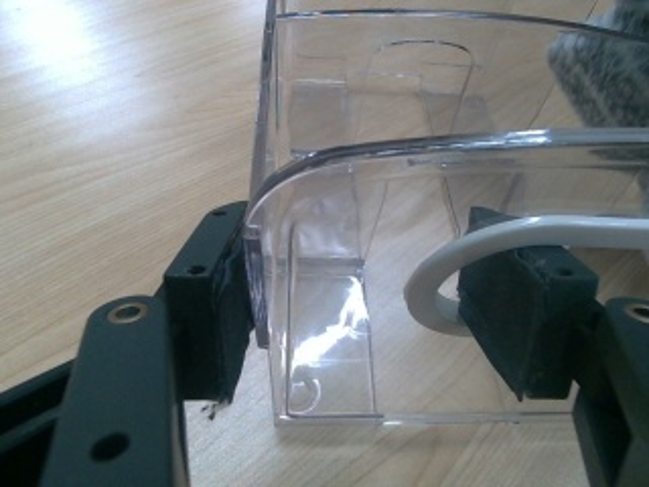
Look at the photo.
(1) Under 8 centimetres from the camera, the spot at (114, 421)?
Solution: yep
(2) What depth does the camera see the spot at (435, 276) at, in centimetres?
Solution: 9.8 centimetres
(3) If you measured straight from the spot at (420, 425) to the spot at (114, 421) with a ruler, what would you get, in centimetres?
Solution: 15.1 centimetres
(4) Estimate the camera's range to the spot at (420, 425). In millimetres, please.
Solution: 180 millimetres
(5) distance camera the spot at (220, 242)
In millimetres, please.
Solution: 88 millimetres
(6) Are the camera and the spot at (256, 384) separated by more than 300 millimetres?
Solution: nope
